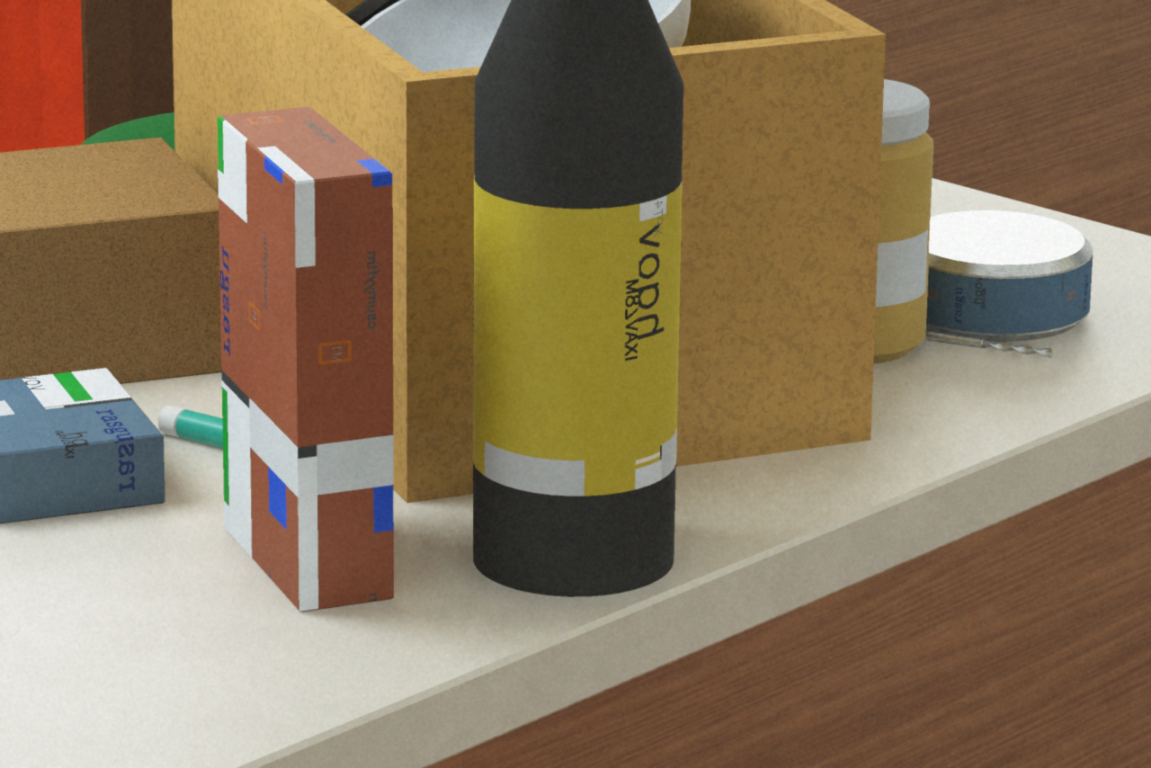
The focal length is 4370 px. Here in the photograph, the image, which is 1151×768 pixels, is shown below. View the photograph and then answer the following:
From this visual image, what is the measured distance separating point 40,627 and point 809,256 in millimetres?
353

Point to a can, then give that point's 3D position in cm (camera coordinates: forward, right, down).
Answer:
(1006, 276), at (187.2, 18.5, -4.6)

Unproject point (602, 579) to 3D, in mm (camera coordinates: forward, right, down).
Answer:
(1610, 10, 72)

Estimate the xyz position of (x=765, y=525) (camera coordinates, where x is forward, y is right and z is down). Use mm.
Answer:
(1680, 73, 55)

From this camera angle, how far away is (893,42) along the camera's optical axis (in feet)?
18.33

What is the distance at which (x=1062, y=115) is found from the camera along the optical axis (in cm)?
528.2

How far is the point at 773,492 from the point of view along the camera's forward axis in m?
1.71

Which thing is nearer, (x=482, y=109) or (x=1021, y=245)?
(x=482, y=109)

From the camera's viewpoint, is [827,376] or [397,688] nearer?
[397,688]

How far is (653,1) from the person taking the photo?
1808mm

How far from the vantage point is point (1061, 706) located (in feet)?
11.91

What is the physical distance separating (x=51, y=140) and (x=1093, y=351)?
1.30 meters

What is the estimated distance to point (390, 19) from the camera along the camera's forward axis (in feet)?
5.98

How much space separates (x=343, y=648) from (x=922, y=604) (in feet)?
7.56

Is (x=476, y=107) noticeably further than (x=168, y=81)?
No

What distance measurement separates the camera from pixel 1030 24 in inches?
223.51

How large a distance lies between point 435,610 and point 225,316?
0.14 metres

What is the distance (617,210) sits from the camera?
5.128 feet
